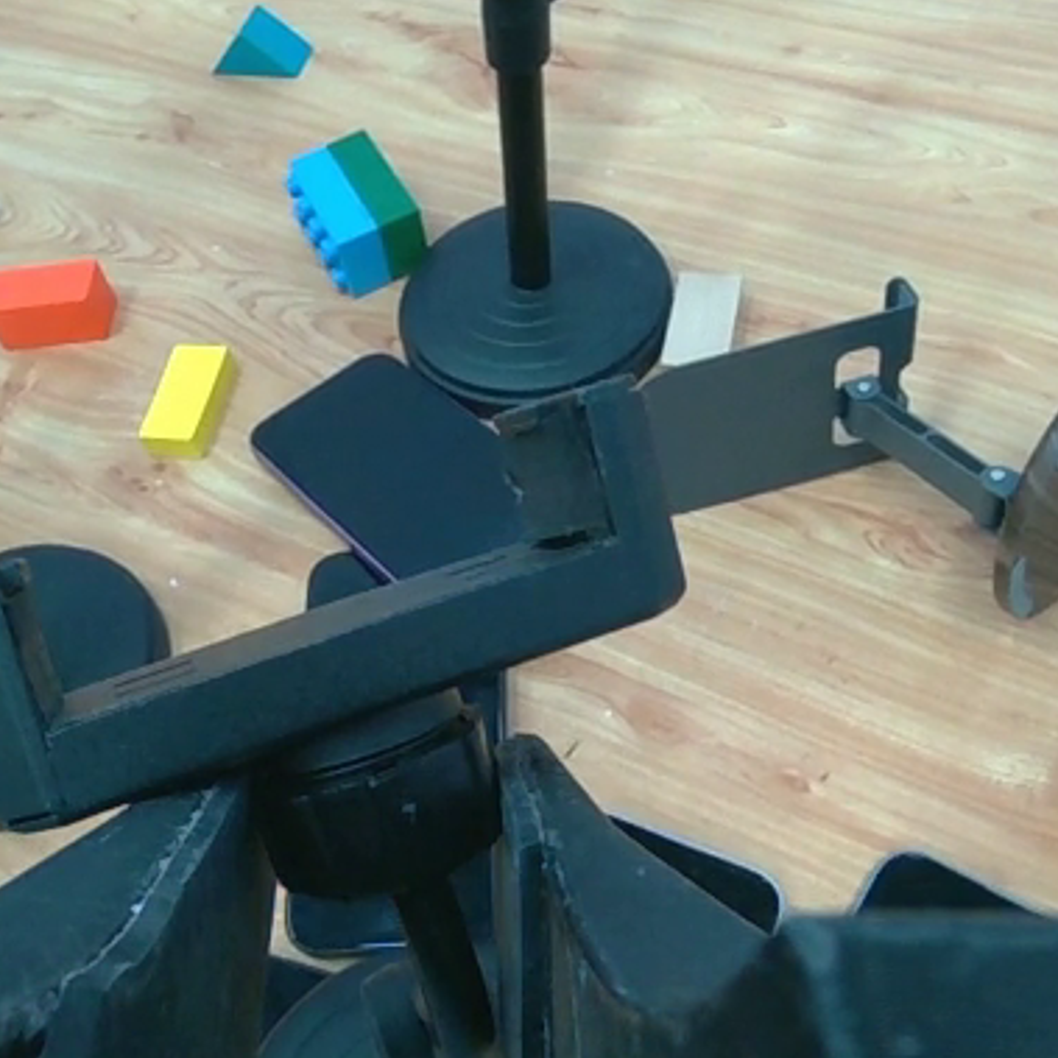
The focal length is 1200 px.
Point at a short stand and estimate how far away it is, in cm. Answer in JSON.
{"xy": [537, 297], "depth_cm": 47.5}
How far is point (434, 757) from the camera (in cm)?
11.6
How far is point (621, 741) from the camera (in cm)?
39.3
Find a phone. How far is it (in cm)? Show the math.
Pixel: (372, 445)
Edge pixels: (338, 532), (463, 407)
Apparent size = √((463 − 338)² + (532 − 407)²) = 177 px
True size ≈ 7.1 cm
Distance = focal length × true size ÷ apparent size = 1200 × 7.1 ÷ 177 = 48.1 cm
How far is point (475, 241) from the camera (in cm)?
50.2
